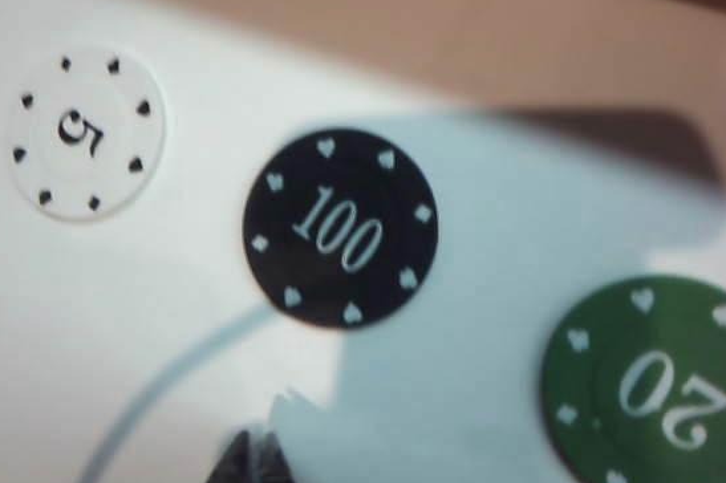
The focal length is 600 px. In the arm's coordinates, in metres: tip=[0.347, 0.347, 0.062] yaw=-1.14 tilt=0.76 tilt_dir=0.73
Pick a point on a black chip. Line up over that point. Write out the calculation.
Black chip: at (341, 216)
Where the gripper would land: (298, 409)
Gap right in the picture ≈ 0.010 m
Gap up in the picture ≈ 0.037 m
Picture right, in the arm's axes = (cos(yaw), sin(yaw)) = (cos(-1.14), sin(-1.14)) = (0.418, -0.909)
Picture up, in the arm's axes = (-sin(yaw), cos(yaw)) = (0.909, 0.418)
Move = gap right * picture right + gap up * picture up = 0.010 * (0.418, -0.909) + 0.037 * (0.909, 0.418) = (0.038, 0.006) m
New position = tip + move = (0.347, 0.347) + (0.038, 0.006) = (0.385, 0.353) m
Distance to move = sqrt(0.038^2 + 0.006^2) = 0.038 m
Lined up already (within 0.02 m)? 0.038 >= 0.02, so no
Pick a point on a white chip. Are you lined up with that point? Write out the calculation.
White chip: at (85, 137)
Where the gripper would land: (298, 409)
Gap right in the picture ≈ -0.048 m
Gap up in the picture ≈ 0.056 m
Picture right, in the arm's axes = (cos(yaw), sin(yaw)) = (cos(-1.14), sin(-1.14)) = (0.418, -0.909)
Picture up, in the arm's axes = (-sin(yaw), cos(yaw)) = (0.909, 0.418)
Move = gap right * picture right + gap up * picture up = -0.048 * (0.418, -0.909) + 0.056 * (0.909, 0.418) = (0.031, 0.067) m
New position = tip + move = (0.347, 0.347) + (0.031, 0.067) = (0.378, 0.414) m
Distance to move = sqrt(0.031^2 + 0.067^2) = 0.074 m
Lined up (within 0.02 m)? 0.074 >= 0.02, so no
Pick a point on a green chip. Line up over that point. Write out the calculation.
Green chip: at (637, 360)
Where the gripper would land: (298, 409)
Gap right in the picture ≈ 0.060 m
Gap up in the picture ≈ 0.012 m
Picture right, in the arm's axes = (cos(yaw), sin(yaw)) = (cos(-1.14), sin(-1.14)) = (0.418, -0.909)
Picture up, in the arm's axes = (-sin(yaw), cos(yaw)) = (0.909, 0.418)
Move = gap right * picture right + gap up * picture up = 0.060 * (0.418, -0.909) + 0.012 * (0.909, 0.418) = (0.036, -0.050) m
New position = tip + move = (0.347, 0.347) + (0.036, -0.050) = (0.383, 0.297) m
Distance to move = sqrt(0.036^2 + (-0.050)^2) = 0.062 m
Lined up already (within 0.02 m)? 0.062 >= 0.02, so no
